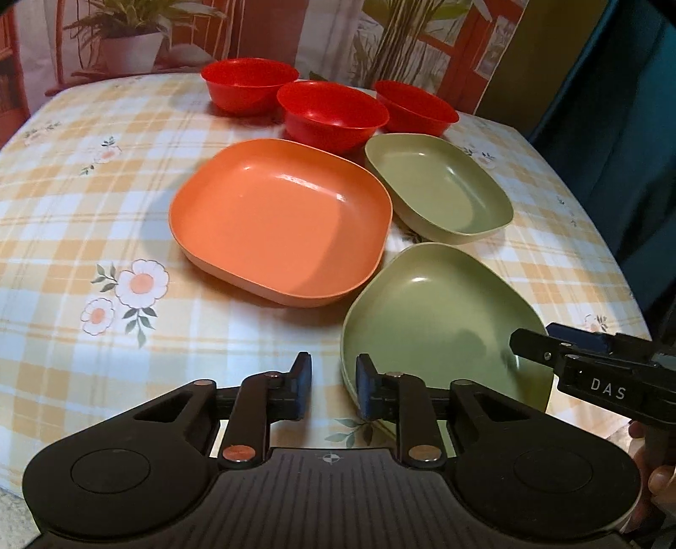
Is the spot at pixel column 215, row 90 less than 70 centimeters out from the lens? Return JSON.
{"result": true}
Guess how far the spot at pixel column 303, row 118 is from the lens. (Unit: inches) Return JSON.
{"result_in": 10.2}
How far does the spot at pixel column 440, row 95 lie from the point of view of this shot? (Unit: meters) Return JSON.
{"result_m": 0.547}
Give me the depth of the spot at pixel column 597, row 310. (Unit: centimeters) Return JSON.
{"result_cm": 28.7}
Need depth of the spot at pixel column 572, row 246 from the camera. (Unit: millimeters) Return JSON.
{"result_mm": 347}
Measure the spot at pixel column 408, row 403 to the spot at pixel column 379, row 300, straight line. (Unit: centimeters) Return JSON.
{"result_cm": 13.4}
